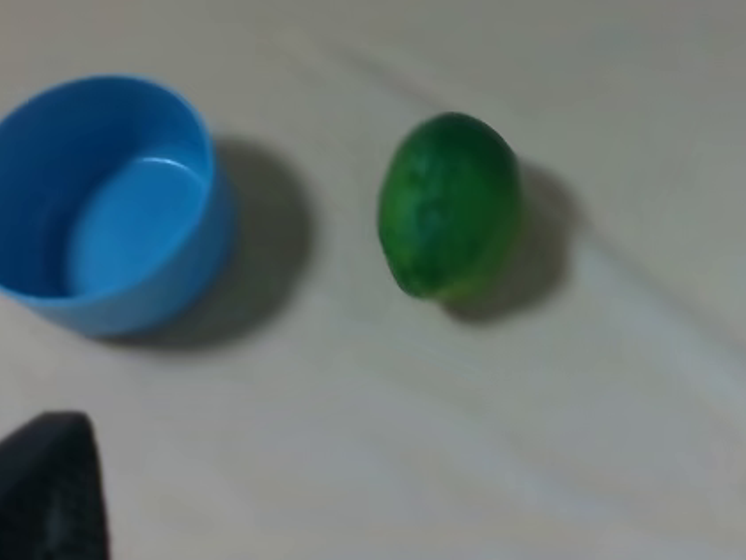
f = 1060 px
Edge to edge, how wide is the green lime @ (449, 206) (cm)? A rough figure will do. Answer in JSON.

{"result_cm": 6}

what is distance of the green lime @ (449, 206) to the camera
Report lengths in cm. A rough figure will do. Answer in JSON.

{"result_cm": 43}

